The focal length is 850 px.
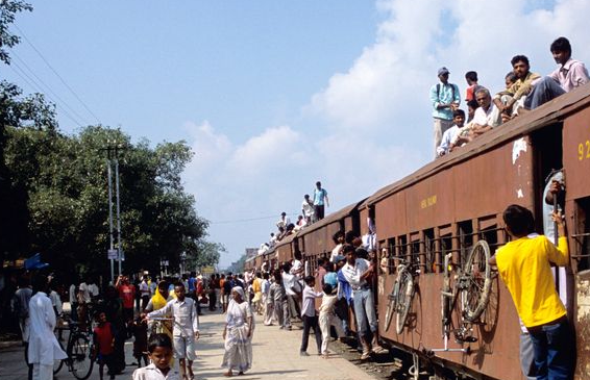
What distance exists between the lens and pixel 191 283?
108 feet

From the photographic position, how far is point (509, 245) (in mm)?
6278

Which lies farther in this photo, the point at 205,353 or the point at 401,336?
the point at 205,353

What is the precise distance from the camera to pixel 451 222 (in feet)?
30.2

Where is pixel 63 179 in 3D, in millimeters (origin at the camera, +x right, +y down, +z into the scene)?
(-12718, -568, 46961)

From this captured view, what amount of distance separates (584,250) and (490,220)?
1910 millimetres

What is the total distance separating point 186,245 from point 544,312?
55568mm

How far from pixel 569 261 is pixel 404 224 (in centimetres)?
610

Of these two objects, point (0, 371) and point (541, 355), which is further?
point (0, 371)

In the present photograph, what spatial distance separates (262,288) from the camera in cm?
3378

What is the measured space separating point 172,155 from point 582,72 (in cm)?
4849

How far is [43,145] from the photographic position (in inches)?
1535

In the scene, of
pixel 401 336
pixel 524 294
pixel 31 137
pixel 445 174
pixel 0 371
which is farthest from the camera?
pixel 31 137

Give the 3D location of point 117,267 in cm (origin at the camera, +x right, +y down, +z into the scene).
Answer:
(-914, 397, 4398)

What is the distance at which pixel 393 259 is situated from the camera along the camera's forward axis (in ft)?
43.5

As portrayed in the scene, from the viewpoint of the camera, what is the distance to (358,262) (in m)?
14.9

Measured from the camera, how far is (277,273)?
2713 cm

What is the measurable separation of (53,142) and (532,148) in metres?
38.8

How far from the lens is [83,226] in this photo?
44.0 metres

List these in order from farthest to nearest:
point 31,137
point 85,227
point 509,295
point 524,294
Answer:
point 85,227 > point 31,137 > point 509,295 > point 524,294

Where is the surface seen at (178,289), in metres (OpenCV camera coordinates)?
(-1.81, 1.56, 13.31)

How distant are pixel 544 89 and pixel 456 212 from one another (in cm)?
158

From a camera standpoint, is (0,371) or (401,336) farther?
(0,371)
